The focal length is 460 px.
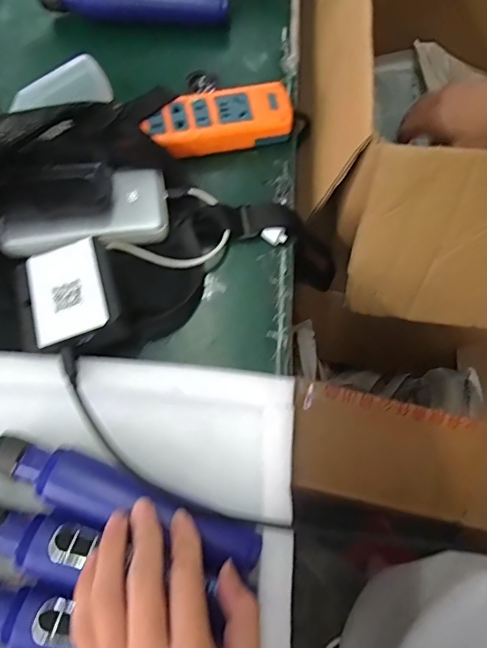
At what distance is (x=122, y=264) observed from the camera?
1.283 ft

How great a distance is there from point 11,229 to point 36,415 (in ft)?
0.51

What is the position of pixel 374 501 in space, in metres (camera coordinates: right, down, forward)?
(0.146, 0.197, 0.509)

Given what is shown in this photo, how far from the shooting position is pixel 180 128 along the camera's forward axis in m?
0.41

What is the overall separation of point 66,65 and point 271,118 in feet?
0.64

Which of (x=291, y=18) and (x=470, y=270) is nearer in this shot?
(x=470, y=270)

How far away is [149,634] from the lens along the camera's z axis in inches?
9.23

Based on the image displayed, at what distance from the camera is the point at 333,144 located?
403 mm

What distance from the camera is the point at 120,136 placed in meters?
0.38

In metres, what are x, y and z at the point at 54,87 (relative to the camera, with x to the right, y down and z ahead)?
(-0.172, -0.216, 0.416)

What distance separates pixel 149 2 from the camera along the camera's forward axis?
1.522 ft

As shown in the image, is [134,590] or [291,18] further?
[291,18]

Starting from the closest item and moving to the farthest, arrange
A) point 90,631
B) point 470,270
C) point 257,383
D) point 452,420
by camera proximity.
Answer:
point 90,631 → point 257,383 → point 470,270 → point 452,420

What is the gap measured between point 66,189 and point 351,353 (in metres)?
0.49

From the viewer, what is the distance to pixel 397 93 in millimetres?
695

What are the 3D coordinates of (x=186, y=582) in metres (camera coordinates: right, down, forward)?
(-0.031, 0.140, 0.251)

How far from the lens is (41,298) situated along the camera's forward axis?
340 millimetres

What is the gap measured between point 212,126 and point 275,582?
0.37 meters

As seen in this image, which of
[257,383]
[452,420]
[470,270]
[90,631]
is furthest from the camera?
[452,420]

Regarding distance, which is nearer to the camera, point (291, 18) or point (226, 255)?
point (226, 255)

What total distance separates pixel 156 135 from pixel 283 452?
0.29 m

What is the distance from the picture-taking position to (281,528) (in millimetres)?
308

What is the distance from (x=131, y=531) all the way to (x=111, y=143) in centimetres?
29.9
